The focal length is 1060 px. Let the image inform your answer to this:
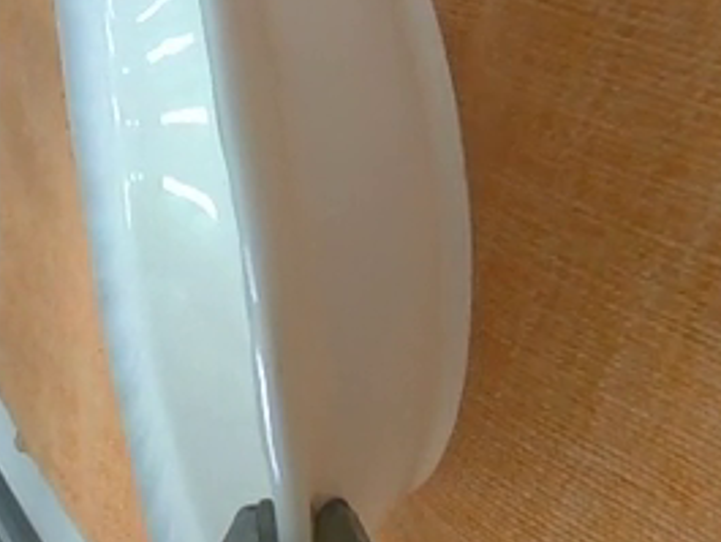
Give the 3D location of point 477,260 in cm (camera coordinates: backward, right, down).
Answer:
(-22.6, 2.4, -0.2)

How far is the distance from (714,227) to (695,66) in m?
0.026

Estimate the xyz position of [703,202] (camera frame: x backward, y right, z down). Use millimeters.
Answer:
(-178, 56, -10)

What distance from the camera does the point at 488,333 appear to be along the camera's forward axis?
0.223 metres

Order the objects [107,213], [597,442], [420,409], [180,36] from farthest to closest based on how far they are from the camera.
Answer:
[107,213], [180,36], [597,442], [420,409]

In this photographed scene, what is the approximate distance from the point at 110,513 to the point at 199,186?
232 millimetres

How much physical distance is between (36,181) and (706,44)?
0.359 meters

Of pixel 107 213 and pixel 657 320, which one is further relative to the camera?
pixel 107 213

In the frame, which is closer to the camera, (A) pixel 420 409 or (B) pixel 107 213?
(A) pixel 420 409

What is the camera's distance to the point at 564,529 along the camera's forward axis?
207 millimetres

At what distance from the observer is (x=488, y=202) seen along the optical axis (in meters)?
0.221

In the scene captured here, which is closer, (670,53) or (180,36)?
(670,53)

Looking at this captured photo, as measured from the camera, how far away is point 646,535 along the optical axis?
19.0 cm

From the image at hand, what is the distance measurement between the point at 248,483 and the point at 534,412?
0.199ft

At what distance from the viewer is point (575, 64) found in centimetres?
19.9

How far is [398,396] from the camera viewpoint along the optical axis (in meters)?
0.158

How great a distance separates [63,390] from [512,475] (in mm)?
298

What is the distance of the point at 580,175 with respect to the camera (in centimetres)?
20.0

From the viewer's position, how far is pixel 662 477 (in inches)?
7.36

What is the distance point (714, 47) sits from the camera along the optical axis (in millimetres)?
175

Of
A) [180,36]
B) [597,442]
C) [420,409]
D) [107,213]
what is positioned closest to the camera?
[420,409]

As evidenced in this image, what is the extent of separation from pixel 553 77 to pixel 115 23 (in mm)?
102

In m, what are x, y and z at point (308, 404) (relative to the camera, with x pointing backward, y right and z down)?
(-0.130, -0.006, 0.017)
